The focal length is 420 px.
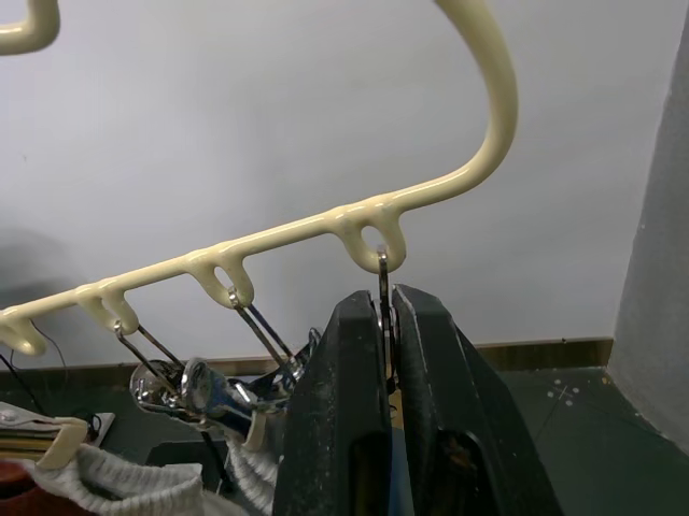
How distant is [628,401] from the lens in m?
0.924

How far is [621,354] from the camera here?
3.166 ft

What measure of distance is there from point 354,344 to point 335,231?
53 millimetres

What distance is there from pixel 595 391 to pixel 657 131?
0.571m

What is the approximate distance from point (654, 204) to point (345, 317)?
0.896 m

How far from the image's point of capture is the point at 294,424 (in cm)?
6.4

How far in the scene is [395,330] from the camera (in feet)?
0.298

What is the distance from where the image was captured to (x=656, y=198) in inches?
29.92

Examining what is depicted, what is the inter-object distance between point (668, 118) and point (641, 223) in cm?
20.5

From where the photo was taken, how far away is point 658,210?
76.3cm

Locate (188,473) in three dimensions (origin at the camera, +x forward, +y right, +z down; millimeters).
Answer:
(257, -95, 129)

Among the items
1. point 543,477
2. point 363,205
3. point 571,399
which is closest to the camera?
point 543,477

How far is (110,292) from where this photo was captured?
155 mm

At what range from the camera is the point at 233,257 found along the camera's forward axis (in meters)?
0.138

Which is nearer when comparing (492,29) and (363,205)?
(492,29)

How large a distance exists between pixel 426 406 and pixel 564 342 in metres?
1.055

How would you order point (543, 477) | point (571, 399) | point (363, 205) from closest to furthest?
point (543, 477)
point (363, 205)
point (571, 399)

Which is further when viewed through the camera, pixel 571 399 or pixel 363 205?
pixel 571 399

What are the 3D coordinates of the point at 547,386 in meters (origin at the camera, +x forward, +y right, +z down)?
(0.986, 0.470, 0.293)

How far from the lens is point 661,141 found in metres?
0.721

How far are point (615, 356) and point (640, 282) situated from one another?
0.775 ft

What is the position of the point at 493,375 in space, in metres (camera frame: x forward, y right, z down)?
(0.071, 0.025, 0.019)

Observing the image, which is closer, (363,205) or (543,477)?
(543,477)
